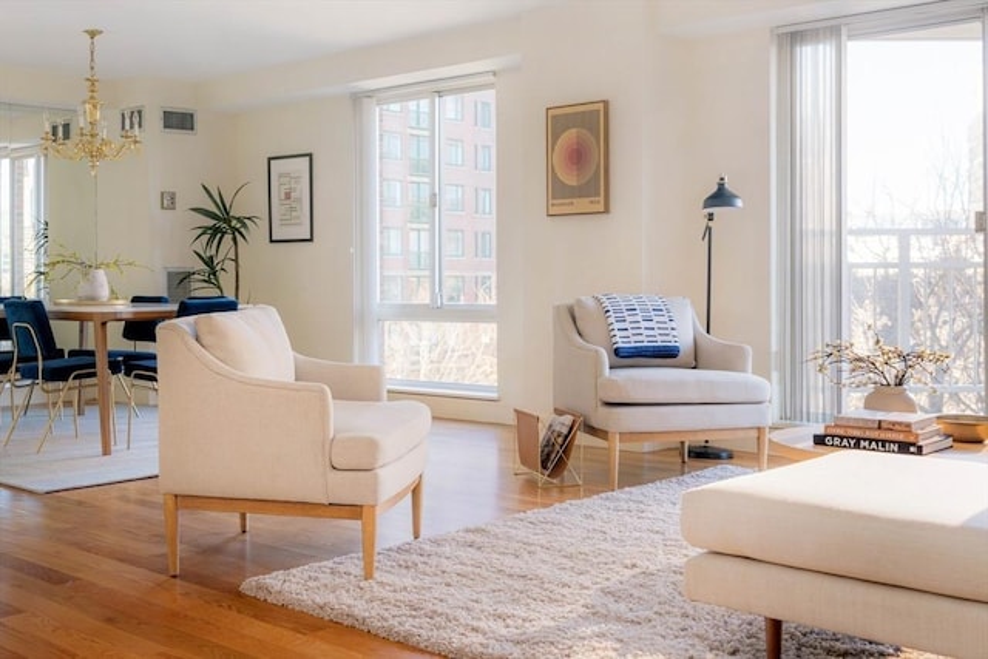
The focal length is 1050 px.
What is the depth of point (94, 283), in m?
6.402
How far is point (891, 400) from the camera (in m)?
3.561
